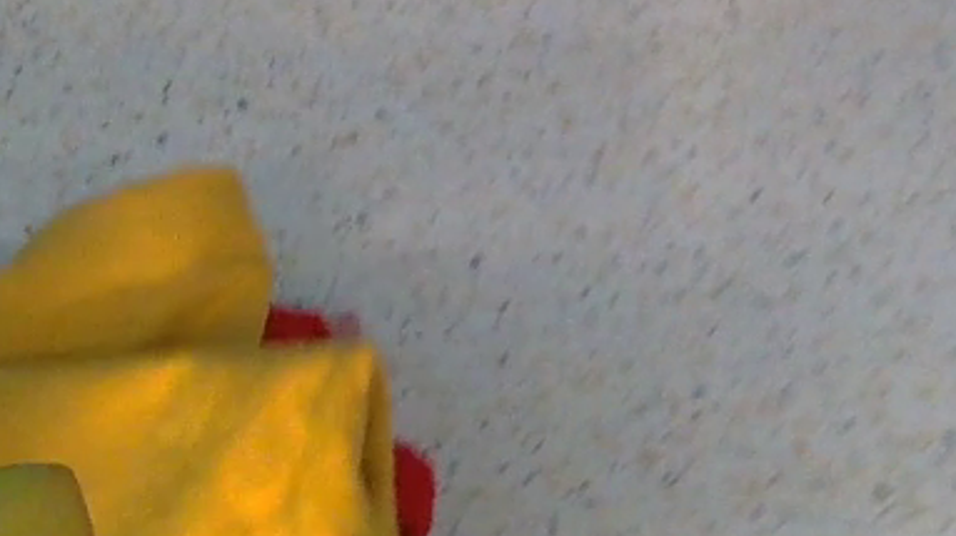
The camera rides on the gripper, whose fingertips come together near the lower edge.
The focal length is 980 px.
<question>I want to know how far the yellow cloth at column 128, row 417 is from the camera. Reply in plain English.</question>
<answer>It's 154 mm away.</answer>
<question>How far must I translate sideways so my jaws align with the yellow cloth at column 128, row 417? Reply in plain English.</question>
<answer>Should be 70 mm to the left.</answer>
